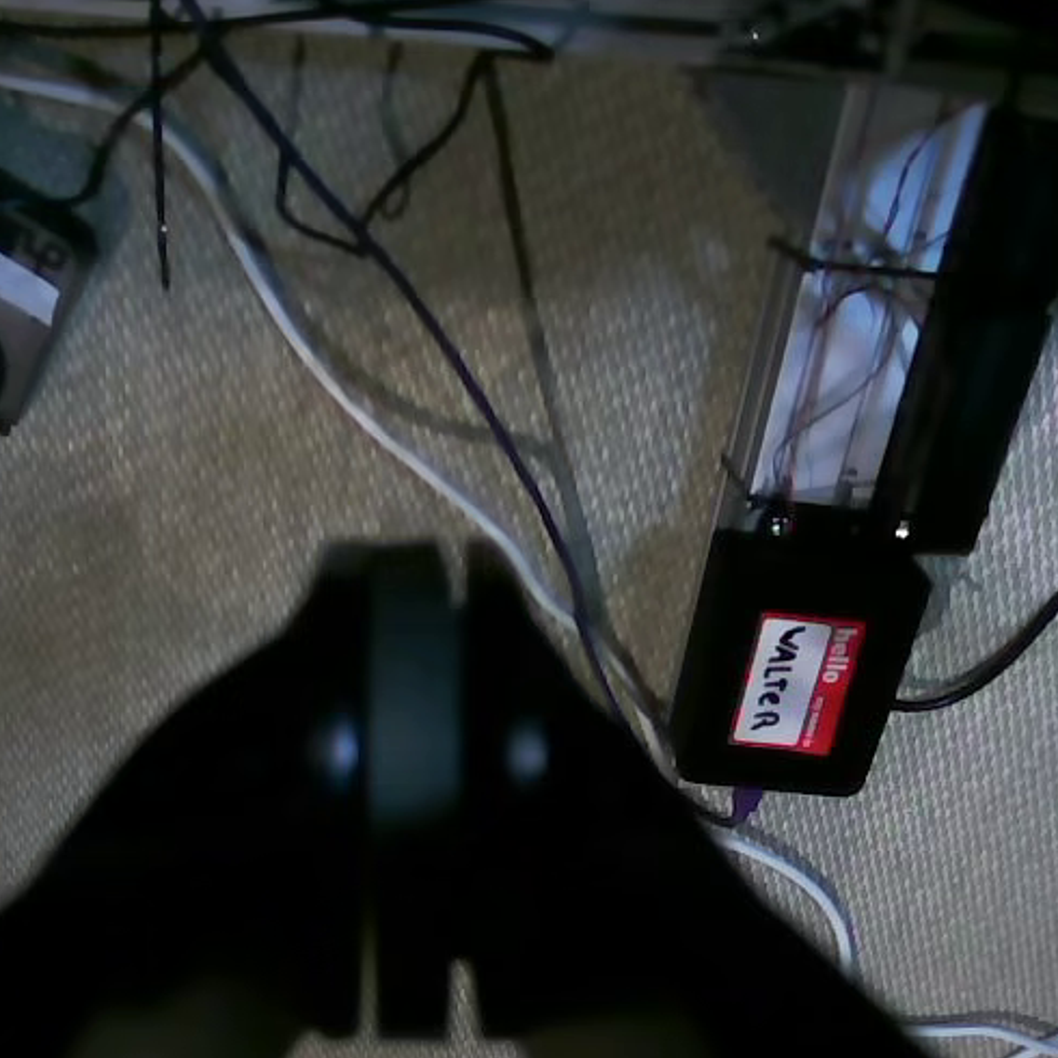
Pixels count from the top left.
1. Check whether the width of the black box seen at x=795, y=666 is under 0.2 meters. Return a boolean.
True
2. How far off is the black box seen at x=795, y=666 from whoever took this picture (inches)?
I'd say 18.6 inches.
